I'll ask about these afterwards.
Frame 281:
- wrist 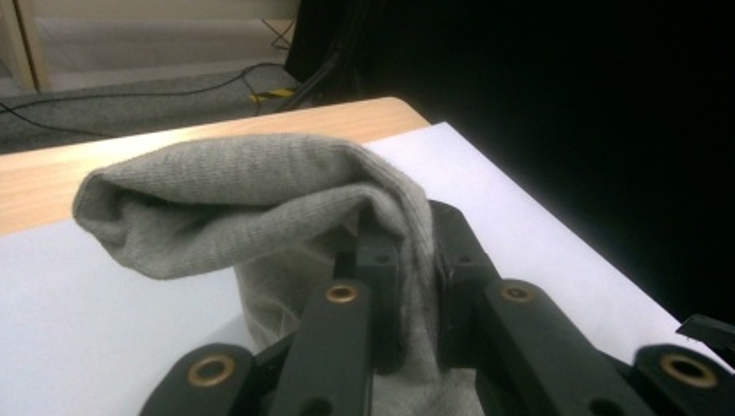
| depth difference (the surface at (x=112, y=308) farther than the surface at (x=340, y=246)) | 0.139 m |
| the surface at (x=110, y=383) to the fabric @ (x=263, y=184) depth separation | 0.129 m |
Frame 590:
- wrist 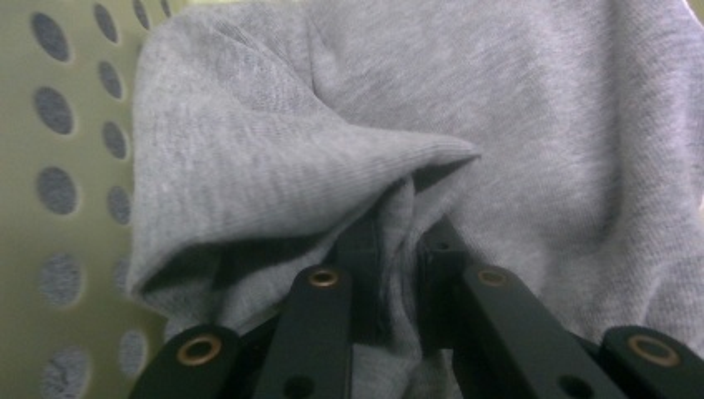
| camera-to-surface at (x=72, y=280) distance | 0.061 m |
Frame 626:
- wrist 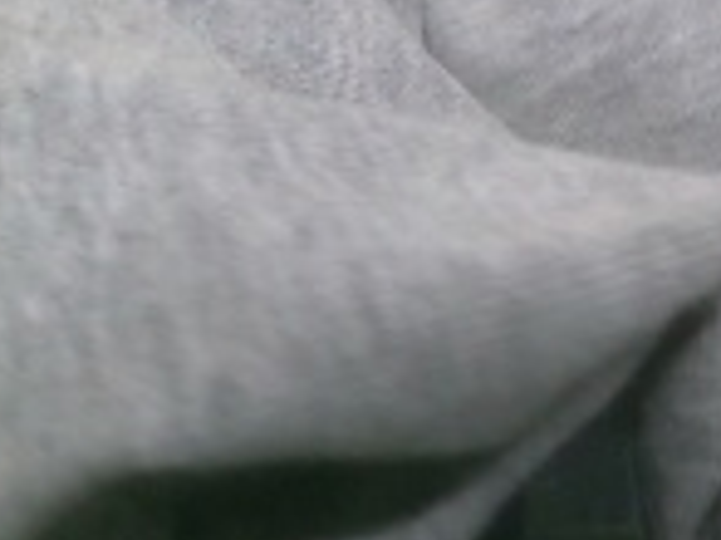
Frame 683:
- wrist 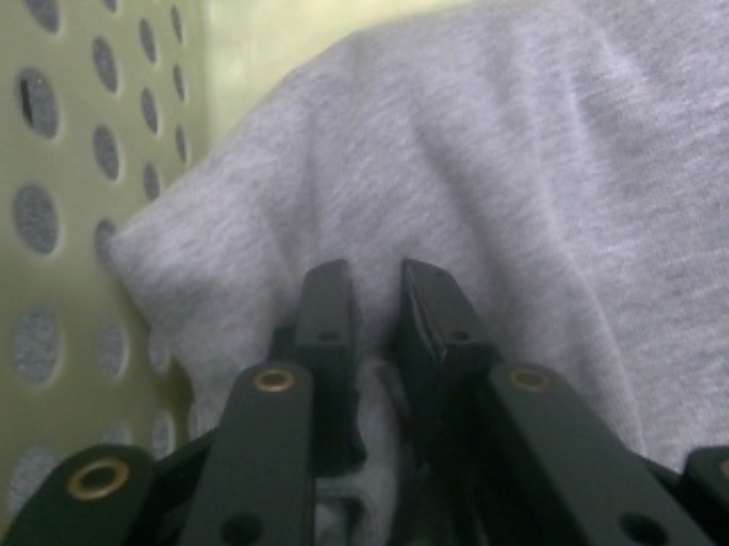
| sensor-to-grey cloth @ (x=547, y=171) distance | 0.092 m |
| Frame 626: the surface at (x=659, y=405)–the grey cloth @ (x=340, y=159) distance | 0.033 m |
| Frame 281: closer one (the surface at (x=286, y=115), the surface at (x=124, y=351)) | the surface at (x=124, y=351) |
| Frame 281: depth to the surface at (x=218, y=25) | 1.835 m |
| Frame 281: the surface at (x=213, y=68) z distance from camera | 1.673 m |
